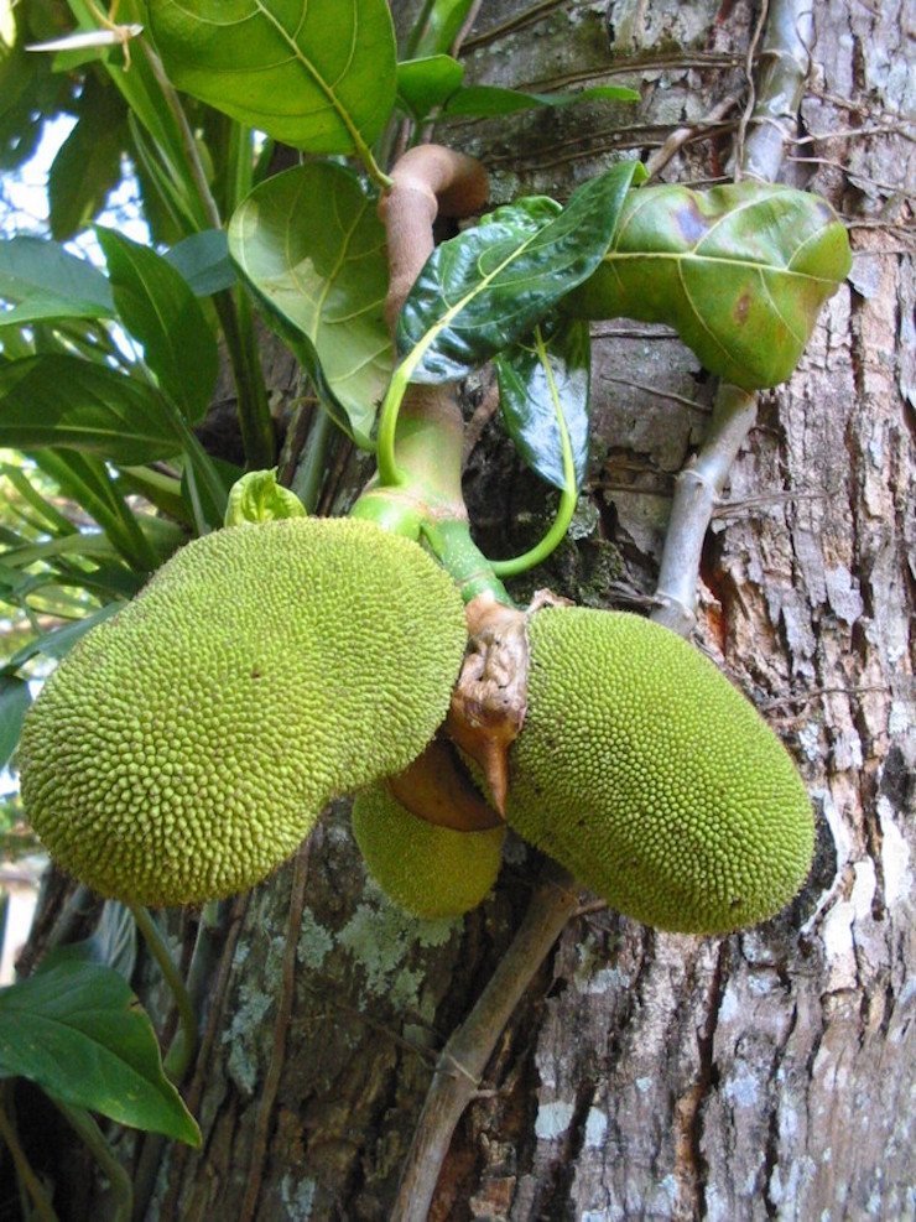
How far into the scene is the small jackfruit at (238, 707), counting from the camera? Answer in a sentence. The range from the camera to the small jackfruit at (238, 707) is 70.4 centimetres.
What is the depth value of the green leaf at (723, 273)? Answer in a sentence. The distance from the camera to the green leaf at (723, 273) is 95.5 centimetres.
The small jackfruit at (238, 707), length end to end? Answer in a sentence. The object referred to as the small jackfruit at (238, 707) is roughly 21.9 centimetres long.
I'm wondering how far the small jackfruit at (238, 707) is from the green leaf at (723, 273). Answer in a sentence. In the real scene, the green leaf at (723, 273) and the small jackfruit at (238, 707) are separated by 43.8 centimetres, point to point.
